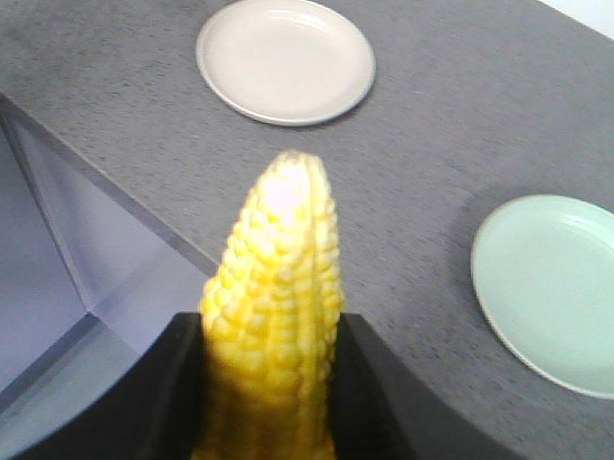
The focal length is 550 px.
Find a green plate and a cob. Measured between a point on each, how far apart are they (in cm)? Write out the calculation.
Green plate: pixel (550, 253), depth ≈ 52.3 cm
Cob: pixel (272, 303), depth ≈ 10.3 cm
Offset across the image ≈ 26.5 cm
Depth offset = 52.3 - 10.3 = 42.0 cm
Distance = sqrt(offset across the image^2 + depth offset^2) = sqrt(26.5^2 + 42.0^2) = 49.7 cm
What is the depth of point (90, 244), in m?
0.764
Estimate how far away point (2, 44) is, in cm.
62.1
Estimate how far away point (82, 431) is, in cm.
7.3
